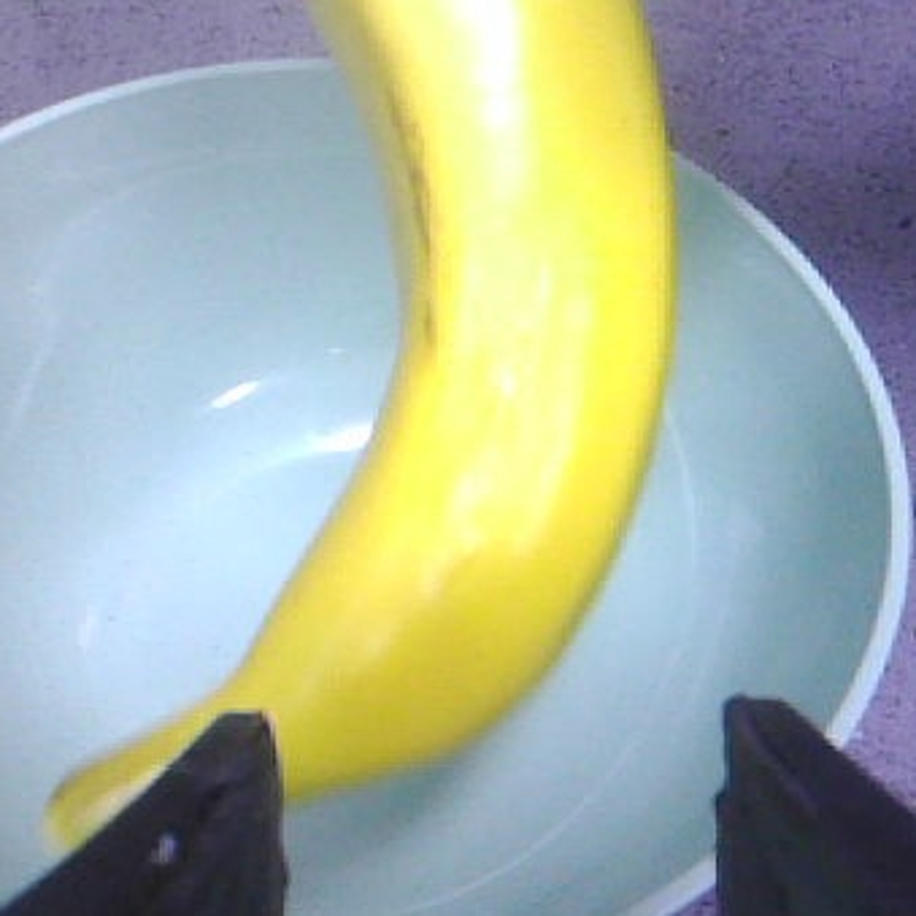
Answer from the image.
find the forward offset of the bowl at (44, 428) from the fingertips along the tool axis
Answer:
17.7 centimeters
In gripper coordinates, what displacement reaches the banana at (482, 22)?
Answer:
left 0.1 centimeters, up 6.7 centimeters, forward 7.2 centimeters
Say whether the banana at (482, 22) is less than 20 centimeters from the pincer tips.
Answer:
yes
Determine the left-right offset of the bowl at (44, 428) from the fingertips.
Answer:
left 9.5 centimeters
